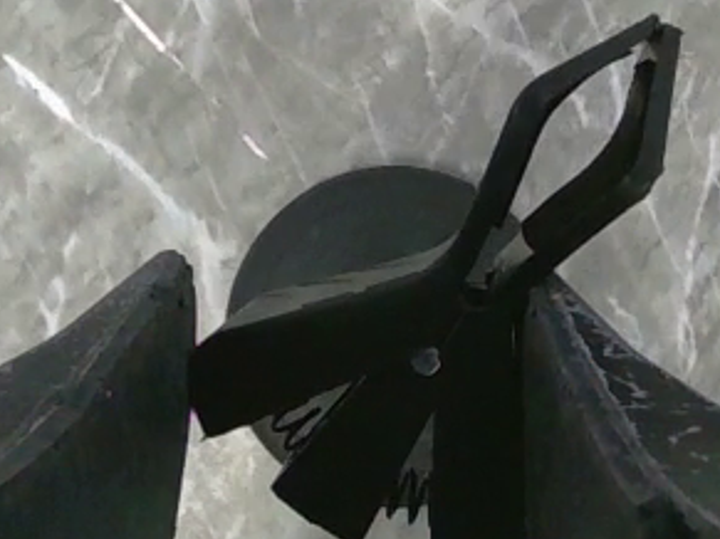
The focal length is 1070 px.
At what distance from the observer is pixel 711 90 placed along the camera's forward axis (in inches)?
14.24

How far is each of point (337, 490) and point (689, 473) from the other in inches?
3.33

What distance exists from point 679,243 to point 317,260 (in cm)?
12.3

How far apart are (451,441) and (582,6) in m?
0.25

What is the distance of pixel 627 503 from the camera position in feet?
0.26

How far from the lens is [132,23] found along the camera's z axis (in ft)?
1.19

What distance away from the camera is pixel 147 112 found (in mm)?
362

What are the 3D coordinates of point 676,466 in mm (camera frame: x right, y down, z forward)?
(24, 15, 81)

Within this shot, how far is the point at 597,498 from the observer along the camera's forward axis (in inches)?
3.57

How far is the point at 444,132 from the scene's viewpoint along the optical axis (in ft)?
1.19

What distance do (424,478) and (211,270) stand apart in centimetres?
21.2

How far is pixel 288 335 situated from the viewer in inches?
6.03

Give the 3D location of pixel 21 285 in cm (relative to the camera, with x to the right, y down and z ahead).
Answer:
(-11.2, 0.4, 36.1)

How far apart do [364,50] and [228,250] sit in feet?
0.27

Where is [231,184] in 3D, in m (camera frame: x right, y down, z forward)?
(-0.043, -0.029, 0.362)

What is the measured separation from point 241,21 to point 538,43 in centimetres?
10.2

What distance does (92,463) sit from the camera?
93 mm

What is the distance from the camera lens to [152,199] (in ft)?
1.19
